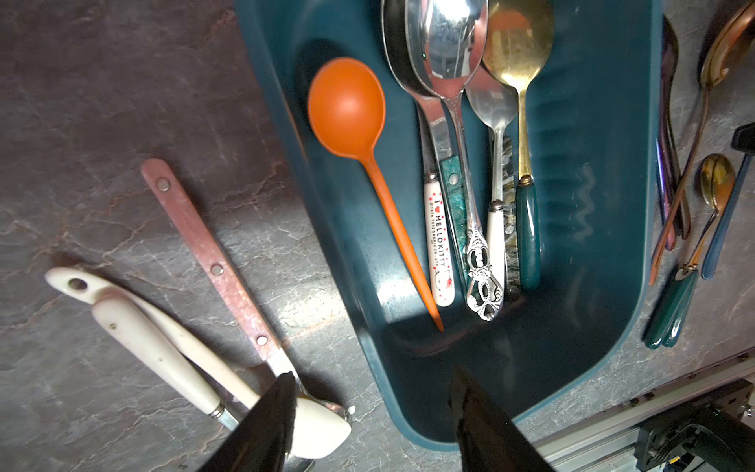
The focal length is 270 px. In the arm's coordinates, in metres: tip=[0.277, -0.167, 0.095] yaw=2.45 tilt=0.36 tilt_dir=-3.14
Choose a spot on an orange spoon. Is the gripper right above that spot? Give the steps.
Orange spoon: pixel (347, 99)
Spot straight below the gripper: (364, 354)
Offset right in the image ~ 0.005 m, after correcting for the viewing angle (in raw pixels, the point is left of the landing spot)
Offset up in the image ~ 0.101 m
Image right, in the arm's axes = (cos(yaw), sin(yaw)) = (cos(2.45), sin(2.45)) = (-0.770, 0.638)
Image up, in the arm's axes = (-sin(yaw), cos(yaw)) = (-0.638, -0.770)
Move = offset right * image right + offset up * image up = 0.005 * (-0.770, 0.638) + 0.101 * (-0.638, -0.770) = (-0.068, -0.075) m
Target = tip + move = (0.277, -0.167) + (-0.068, -0.075) = (0.209, -0.242) m
Length of the move = sqrt((-0.068)**2 + (-0.075)**2) = 0.101 m
Lined up (within 0.02 m)? 0.101 >= 0.02, so no
